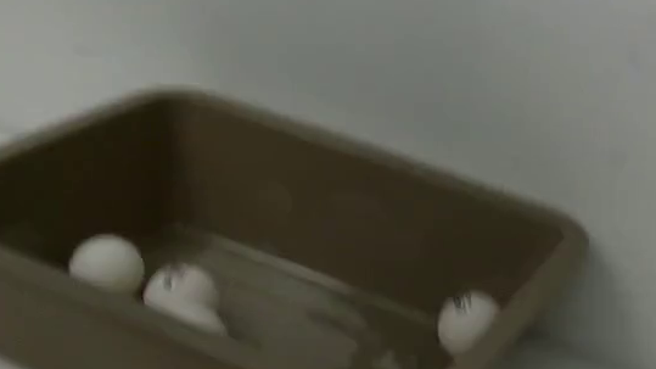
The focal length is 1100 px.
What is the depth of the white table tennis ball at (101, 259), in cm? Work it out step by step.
Actual span ≈ 3.9 cm
Edge pixels: (76, 249), (142, 275)
Span in the image = √((142 - 76)² + (275 - 249)²) = 71 px
Distance = focal length · actual span / span in the image = 1100 · 3.9 / 71 = 60.4 cm
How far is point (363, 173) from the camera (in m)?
0.663
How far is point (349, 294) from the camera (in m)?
0.677
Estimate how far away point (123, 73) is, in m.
0.743
